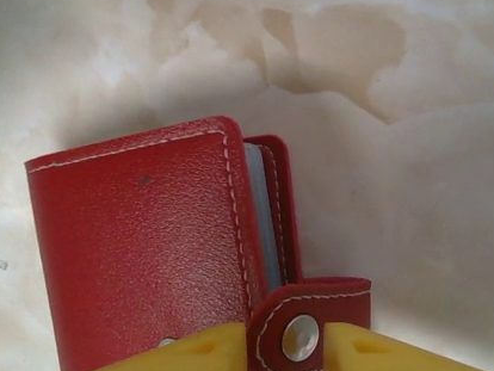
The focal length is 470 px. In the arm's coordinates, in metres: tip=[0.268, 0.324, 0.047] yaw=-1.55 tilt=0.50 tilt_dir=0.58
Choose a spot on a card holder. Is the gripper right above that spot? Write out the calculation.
Card holder: at (146, 247)
Where the gripper would land: (291, 338)
Offset right in the picture ~ -0.037 m
Offset up in the picture ~ 0.016 m
Picture right, in the arm's axes = (cos(yaw), sin(yaw)) = (cos(-1.55), sin(-1.55)) = (0.021, -1.000)
Picture up, in the arm's axes = (-sin(yaw), cos(yaw)) = (1.000, 0.021)
Move = offset right * picture right + offset up * picture up = -0.037 * (0.021, -1.000) + 0.016 * (1.000, 0.021) = (0.015, 0.037) m
Goal = tip + move = (0.268, 0.324) + (0.015, 0.037) = (0.283, 0.361) m
Distance to move = sqrt(0.015**2 + 0.037**2) = 0.040 m
Lined up (within 0.02 m)? 0.040 >= 0.02, so no
